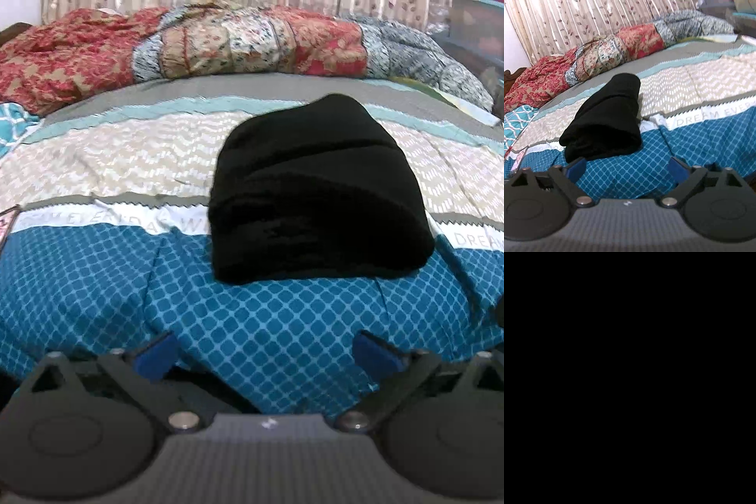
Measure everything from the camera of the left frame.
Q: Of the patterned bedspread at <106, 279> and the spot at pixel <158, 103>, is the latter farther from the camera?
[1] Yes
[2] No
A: 1
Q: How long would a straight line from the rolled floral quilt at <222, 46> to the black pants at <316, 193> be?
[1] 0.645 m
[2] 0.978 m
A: 1
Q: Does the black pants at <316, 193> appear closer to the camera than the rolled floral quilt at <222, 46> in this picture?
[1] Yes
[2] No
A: 1
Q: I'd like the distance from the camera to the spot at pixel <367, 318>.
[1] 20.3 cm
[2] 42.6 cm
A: 1
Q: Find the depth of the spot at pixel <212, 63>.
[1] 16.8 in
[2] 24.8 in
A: 2
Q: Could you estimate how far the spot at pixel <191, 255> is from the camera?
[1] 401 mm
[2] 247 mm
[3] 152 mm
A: 2
